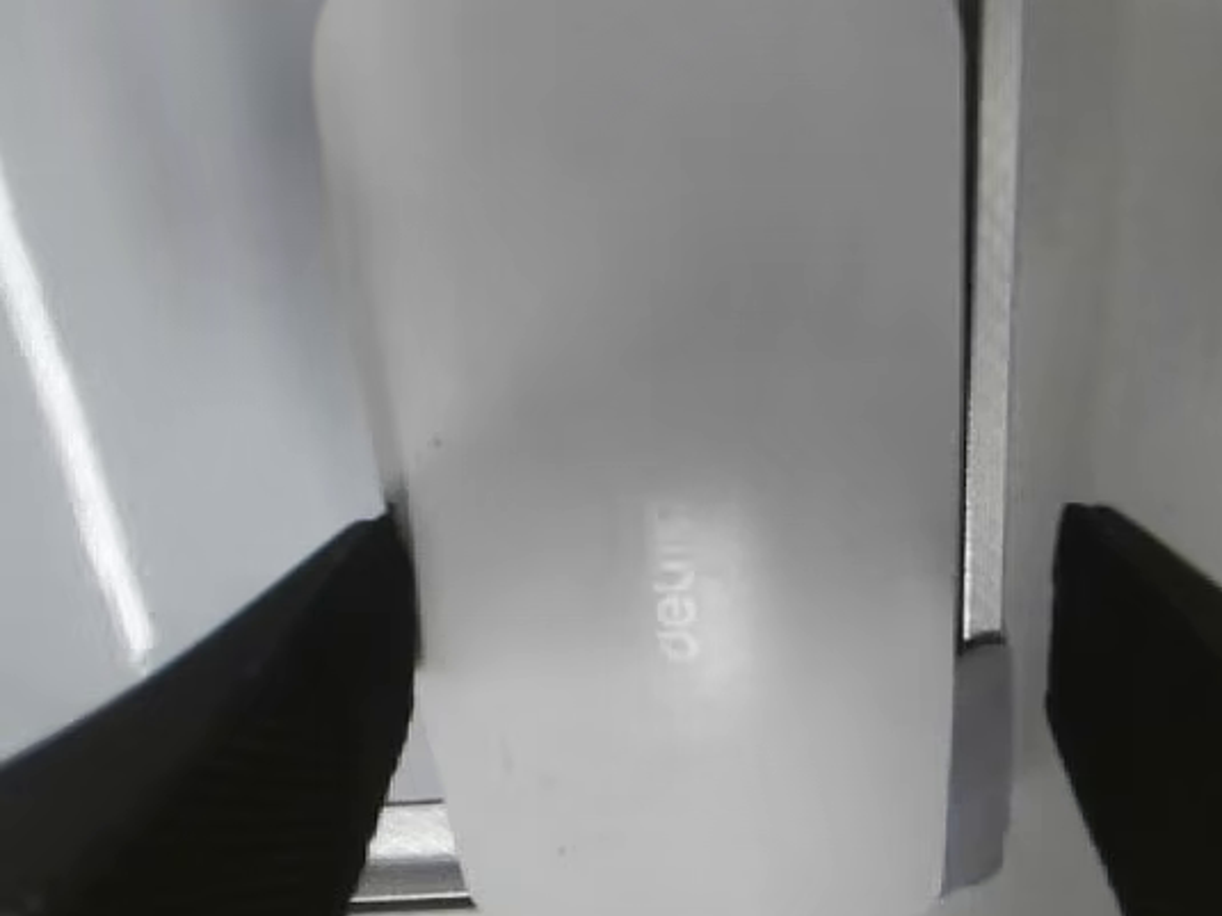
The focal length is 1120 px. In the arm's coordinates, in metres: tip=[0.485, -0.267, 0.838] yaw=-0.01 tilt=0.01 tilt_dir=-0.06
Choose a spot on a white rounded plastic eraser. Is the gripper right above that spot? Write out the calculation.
White rounded plastic eraser: pixel (665, 416)
Where the gripper would land: (725, 586)
Offset right in the picture ≈ -0.006 m
Offset up in the picture ≈ 0.021 m
Picture right, in the arm's axes = (cos(yaw), sin(yaw)) = (cos(-0.01), sin(-0.01)) = (1.000, -0.010)
Picture up, in the arm's axes = (-sin(yaw), cos(yaw)) = (0.010, 1.000)
Move = offset right × picture right + offset up × picture up = -0.006 × (1.000, -0.010) + 0.021 × (0.010, 1.000) = (-0.006, 0.021) m
Target = tip + move = (0.485, -0.267) + (-0.006, 0.021) = (0.479, -0.246) m
Length of the move = √((-0.006)² + 0.021²) = 0.022 m
Lined up (within 0.02 m)? 0.022 ≥ 0.02, so no
